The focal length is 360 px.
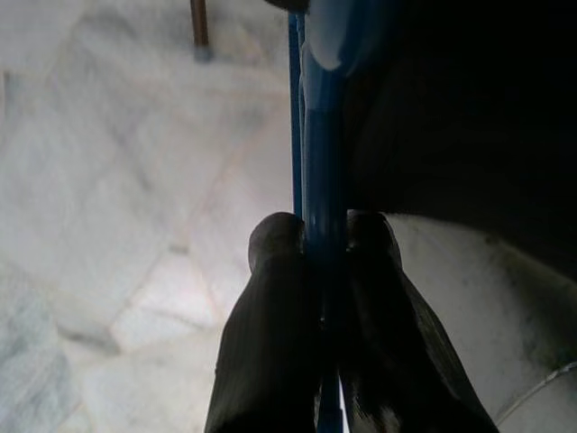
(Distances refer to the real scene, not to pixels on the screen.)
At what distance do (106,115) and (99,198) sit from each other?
0.136m

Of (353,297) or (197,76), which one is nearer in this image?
(353,297)

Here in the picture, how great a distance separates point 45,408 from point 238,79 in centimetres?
71.1

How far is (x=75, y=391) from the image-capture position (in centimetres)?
67.2

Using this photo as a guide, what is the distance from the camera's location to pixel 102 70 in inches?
22.00

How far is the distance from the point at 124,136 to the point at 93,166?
7.5 centimetres

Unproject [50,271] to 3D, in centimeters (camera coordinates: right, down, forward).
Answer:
(-41.7, 9.1, 62.3)

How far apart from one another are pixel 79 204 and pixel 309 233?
0.631m

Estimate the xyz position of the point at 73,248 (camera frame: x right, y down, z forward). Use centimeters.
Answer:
(-36.9, 5.0, 61.3)

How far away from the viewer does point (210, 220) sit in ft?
1.931

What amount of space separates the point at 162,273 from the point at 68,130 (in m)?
0.279

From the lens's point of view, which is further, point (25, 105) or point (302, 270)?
point (25, 105)

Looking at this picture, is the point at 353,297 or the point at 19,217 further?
the point at 19,217

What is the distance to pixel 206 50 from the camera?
1.768 feet

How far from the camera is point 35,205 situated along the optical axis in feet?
1.980

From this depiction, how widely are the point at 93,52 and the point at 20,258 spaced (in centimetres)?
37.4

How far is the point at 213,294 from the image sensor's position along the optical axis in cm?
61.3

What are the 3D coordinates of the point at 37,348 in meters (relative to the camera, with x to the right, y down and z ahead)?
(-0.459, 0.237, 0.651)

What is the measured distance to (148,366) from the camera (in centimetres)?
64.6

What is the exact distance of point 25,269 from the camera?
2.051 feet

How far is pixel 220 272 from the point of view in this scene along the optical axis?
605 millimetres
